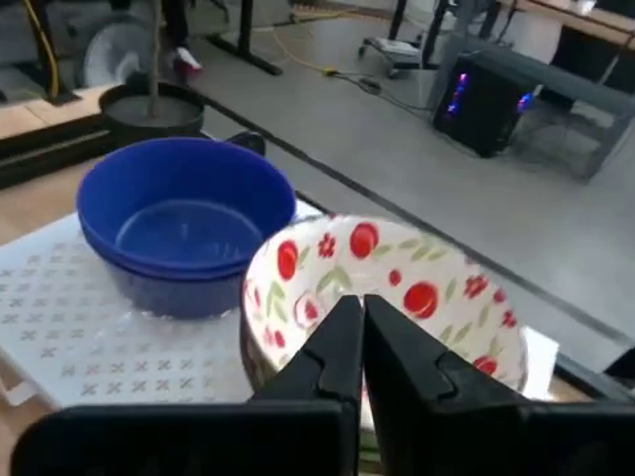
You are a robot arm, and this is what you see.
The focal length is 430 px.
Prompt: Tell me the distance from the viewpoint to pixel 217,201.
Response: Around 307 mm.

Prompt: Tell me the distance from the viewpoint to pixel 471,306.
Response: Around 204 mm.

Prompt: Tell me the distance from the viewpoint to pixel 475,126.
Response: Around 2788 mm.

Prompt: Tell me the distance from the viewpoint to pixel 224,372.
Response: Around 230 mm.

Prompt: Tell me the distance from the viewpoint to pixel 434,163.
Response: Around 2618 mm.

